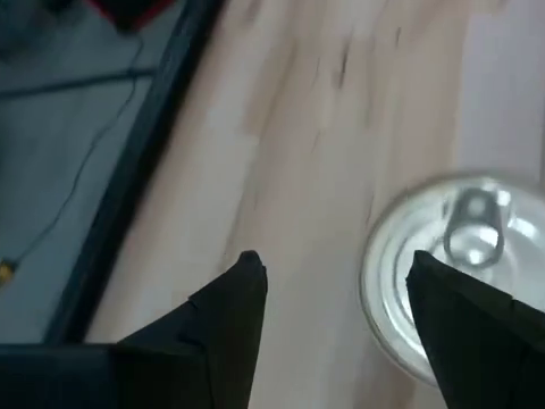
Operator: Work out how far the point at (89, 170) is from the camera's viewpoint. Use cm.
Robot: About 192.8 centimetres
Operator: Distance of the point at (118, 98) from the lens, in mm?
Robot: About 2083 millimetres
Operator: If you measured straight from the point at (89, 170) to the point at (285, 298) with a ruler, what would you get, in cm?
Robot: About 196.4 centimetres
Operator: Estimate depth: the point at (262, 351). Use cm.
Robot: About 20.5 centimetres
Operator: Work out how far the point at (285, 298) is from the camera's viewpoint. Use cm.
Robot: About 21.1 centimetres
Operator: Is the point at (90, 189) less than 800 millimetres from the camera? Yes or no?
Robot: No
